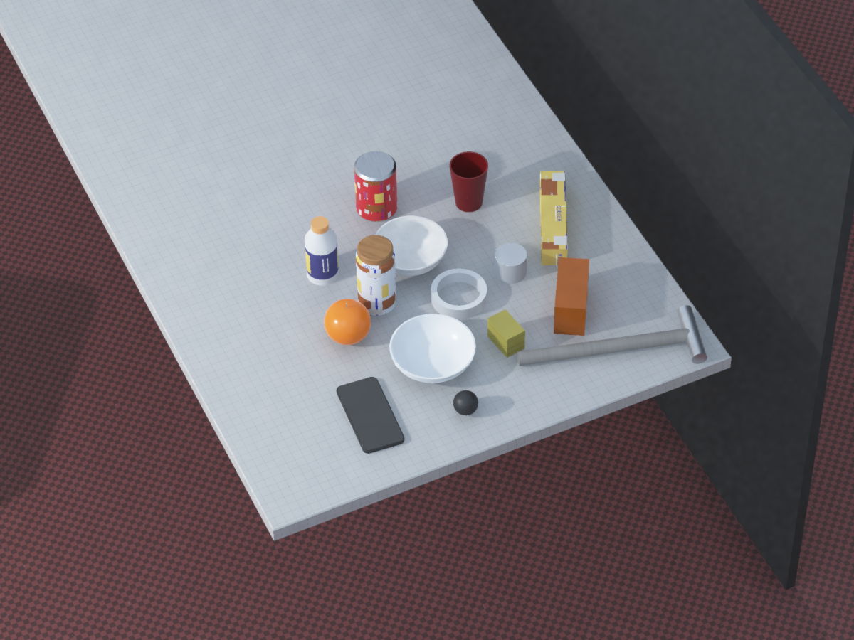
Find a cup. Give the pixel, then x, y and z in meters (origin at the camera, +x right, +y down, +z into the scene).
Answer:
(468,180), at (0.073, -0.244, 4.599)

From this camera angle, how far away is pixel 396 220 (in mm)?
4602

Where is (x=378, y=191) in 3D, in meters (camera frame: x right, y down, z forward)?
(-0.085, -0.224, 4.600)

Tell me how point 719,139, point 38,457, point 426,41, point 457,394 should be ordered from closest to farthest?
point 457,394 < point 719,139 < point 426,41 < point 38,457

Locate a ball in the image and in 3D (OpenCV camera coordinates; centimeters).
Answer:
(465, 402), at (6.4, 13.6, 433.7)

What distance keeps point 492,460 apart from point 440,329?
2.836 feet

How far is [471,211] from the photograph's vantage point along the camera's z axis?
15.332ft

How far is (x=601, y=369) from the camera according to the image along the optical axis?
4.429 m

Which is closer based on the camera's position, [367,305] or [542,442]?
[367,305]

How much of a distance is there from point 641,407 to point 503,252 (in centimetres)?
92.5

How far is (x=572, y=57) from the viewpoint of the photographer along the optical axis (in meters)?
5.166

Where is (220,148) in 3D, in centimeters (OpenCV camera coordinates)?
(-37.6, -31.1, 478.8)

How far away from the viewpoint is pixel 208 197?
470.8 cm

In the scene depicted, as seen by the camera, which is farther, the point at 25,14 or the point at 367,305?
the point at 25,14

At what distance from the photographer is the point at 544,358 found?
4423 mm

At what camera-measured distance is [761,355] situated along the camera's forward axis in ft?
15.721

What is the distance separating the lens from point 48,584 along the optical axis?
16.717 feet

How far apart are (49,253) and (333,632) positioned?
1.177 m

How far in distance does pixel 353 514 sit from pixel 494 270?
2.717 ft
